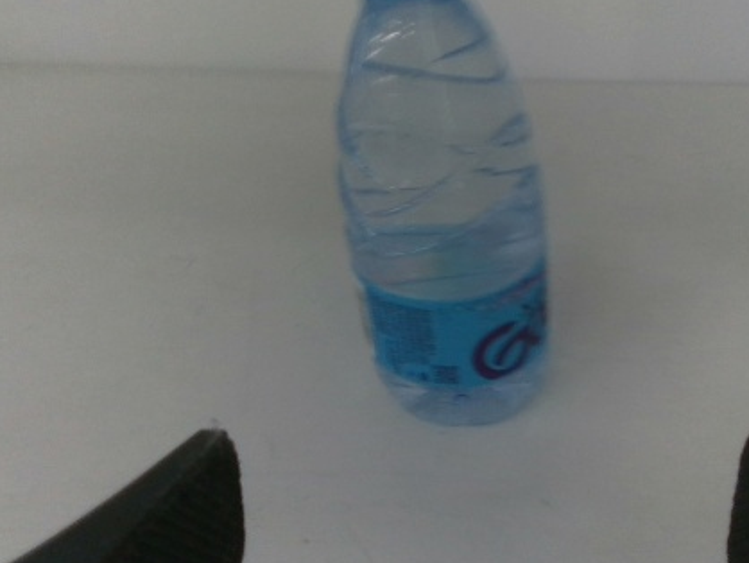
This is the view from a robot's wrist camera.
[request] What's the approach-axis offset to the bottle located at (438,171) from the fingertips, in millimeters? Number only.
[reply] 126
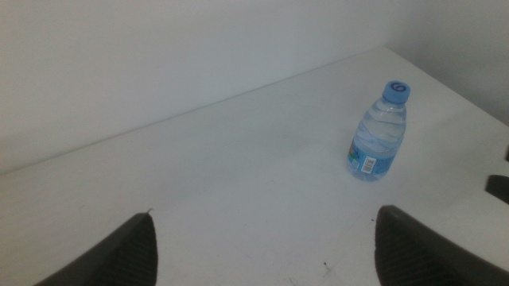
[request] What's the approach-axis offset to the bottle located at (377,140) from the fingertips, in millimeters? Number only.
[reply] 359
